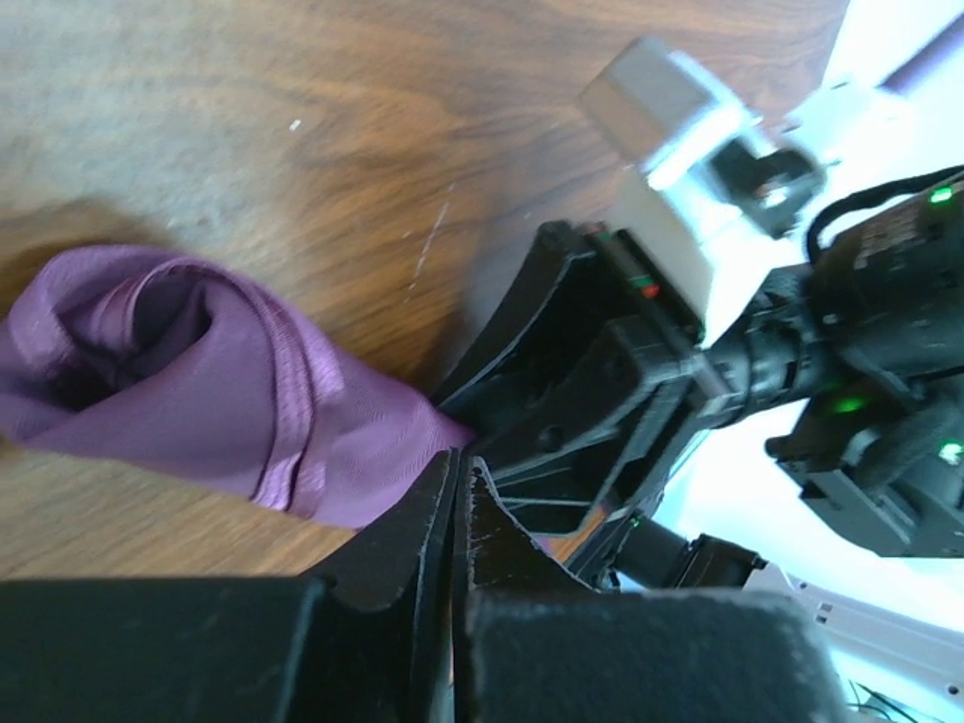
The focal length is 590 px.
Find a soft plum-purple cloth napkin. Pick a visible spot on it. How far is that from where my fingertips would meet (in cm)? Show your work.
Where the fingertips would meet: at (459, 463), depth ≈ 14.8 cm
Soft plum-purple cloth napkin: at (148, 357), depth ≈ 12.8 cm
Forward = object depth − fingertip depth = 12.8 − 14.8 = -2.0 cm
Right of the fingertips ≈ -6.7 cm
Down from the fingertips ≈ -2.6 cm
Straight-line distance = √(forward² + right² + down²) = √((-2.0)² + (-6.7)² + (-2.6)²) = 7.5 cm
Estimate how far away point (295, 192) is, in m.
0.157
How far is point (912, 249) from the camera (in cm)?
17.1
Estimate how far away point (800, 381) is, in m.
0.218
